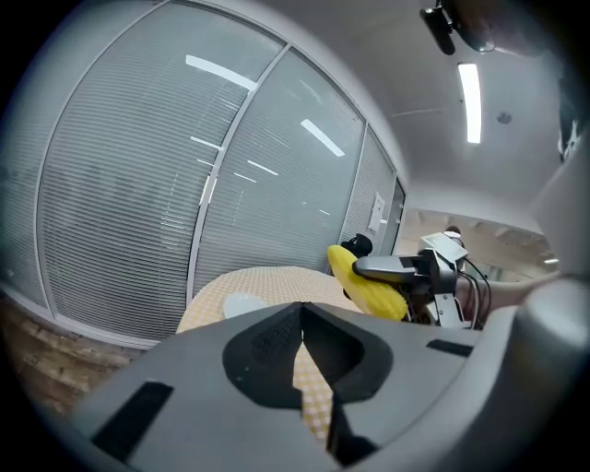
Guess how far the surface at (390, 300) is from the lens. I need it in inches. ~5.5 inches.
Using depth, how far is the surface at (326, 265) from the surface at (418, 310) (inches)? ~44.3 inches.
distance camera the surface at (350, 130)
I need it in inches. ~42.4 inches.
